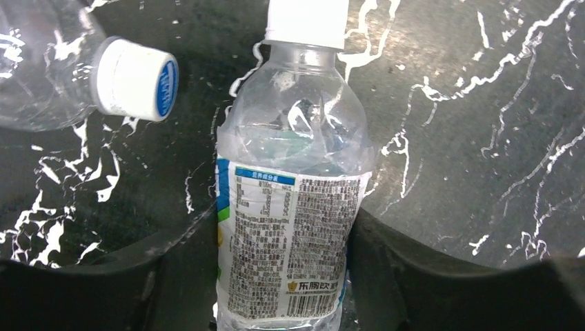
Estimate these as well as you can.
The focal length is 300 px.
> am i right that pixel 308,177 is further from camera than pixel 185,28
No.
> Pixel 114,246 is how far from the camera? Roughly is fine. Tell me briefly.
The picture puts pixel 114,246 at a depth of 20 centimeters.
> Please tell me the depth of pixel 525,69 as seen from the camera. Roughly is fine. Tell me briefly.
Judging by eye, pixel 525,69 is 15 centimeters from the camera.
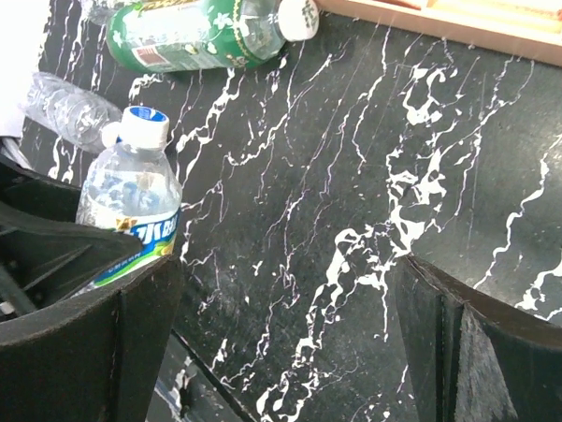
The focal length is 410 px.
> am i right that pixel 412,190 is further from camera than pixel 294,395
No.
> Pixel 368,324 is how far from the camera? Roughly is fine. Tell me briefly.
The picture puts pixel 368,324 at a depth of 31 centimeters.
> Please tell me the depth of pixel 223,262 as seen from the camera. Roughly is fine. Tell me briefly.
Judging by eye, pixel 223,262 is 41 centimeters from the camera.
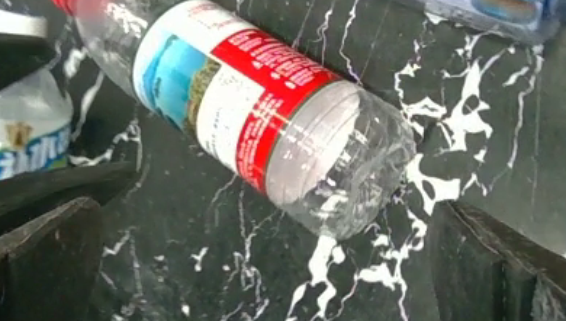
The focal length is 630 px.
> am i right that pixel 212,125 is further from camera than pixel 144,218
No.
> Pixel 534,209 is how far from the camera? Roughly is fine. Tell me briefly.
The picture puts pixel 534,209 at a depth of 26 centimeters.
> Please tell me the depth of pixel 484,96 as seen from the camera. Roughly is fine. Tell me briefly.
Judging by eye, pixel 484,96 is 27 centimeters from the camera.
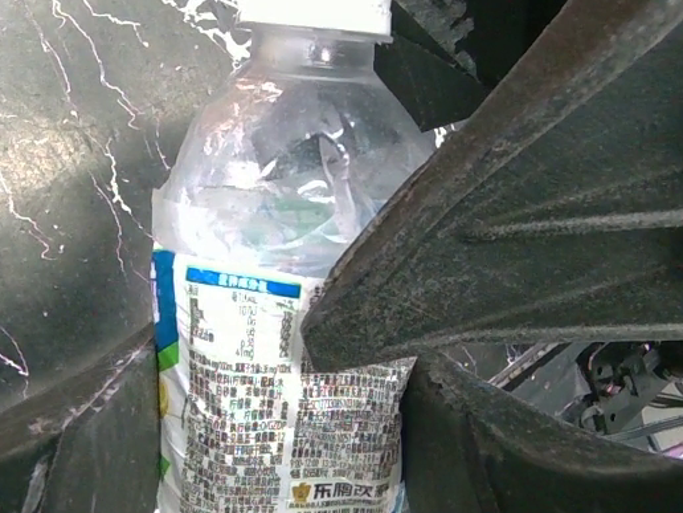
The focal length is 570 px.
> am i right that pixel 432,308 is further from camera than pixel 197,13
No.
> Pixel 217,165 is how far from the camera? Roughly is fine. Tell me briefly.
The picture puts pixel 217,165 at a depth of 10 centimeters.
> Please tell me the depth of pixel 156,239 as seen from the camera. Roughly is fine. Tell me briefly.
Judging by eye, pixel 156,239 is 11 centimeters from the camera.
